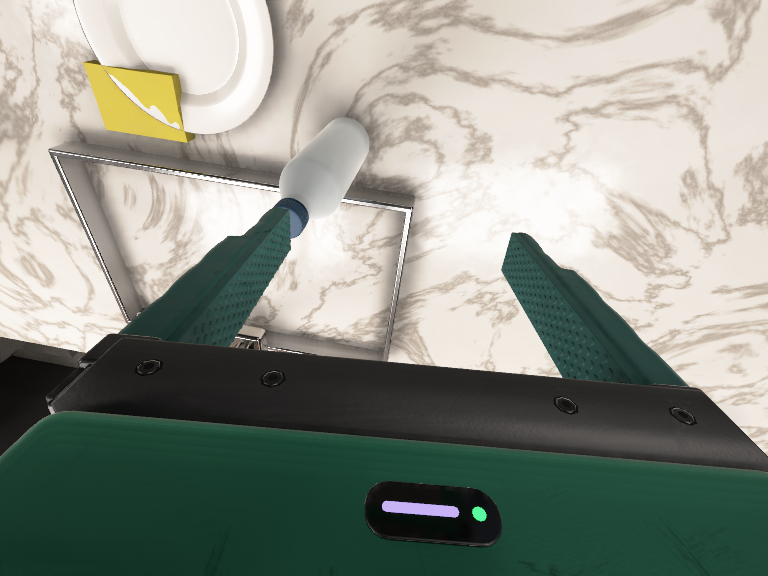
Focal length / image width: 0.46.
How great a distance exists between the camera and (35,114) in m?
0.590

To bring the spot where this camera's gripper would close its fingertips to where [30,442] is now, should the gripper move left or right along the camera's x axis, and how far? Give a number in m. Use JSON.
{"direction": "left", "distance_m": 0.061}

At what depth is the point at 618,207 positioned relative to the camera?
547 millimetres

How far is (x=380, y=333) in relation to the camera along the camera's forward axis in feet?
2.550

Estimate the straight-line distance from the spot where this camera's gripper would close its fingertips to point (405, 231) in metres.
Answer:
0.371

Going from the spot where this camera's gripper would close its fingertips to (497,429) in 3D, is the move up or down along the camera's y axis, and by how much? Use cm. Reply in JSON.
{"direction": "down", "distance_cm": 5.2}

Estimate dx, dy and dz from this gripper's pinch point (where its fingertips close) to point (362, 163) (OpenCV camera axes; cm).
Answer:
(-3.9, -14.9, 31.4)

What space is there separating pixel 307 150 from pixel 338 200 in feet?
0.214

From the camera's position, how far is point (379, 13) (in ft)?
1.468

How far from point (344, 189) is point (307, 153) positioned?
0.054m

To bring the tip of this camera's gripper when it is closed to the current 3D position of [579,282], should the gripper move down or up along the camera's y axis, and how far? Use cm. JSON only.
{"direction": "down", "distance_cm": 2.4}

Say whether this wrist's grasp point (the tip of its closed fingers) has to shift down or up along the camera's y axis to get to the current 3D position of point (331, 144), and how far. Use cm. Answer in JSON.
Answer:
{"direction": "up", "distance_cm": 13.9}

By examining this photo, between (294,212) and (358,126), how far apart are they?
24.2 cm

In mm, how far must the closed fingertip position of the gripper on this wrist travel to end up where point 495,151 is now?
390

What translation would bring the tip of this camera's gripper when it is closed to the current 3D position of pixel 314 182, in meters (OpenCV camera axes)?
(-0.078, -0.080, 0.164)

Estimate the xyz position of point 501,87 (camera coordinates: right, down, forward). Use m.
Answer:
(0.152, -0.259, 0.476)

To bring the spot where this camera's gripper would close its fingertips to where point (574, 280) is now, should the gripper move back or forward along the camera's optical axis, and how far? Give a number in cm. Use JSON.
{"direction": "back", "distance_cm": 5.4}

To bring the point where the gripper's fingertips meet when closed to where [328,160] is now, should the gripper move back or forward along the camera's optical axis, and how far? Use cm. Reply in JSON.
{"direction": "forward", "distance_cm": 18.8}

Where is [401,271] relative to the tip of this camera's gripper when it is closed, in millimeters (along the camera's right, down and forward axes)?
(21, -1, 412)

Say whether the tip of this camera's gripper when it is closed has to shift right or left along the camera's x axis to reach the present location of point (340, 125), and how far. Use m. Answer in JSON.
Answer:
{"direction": "left", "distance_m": 0.066}
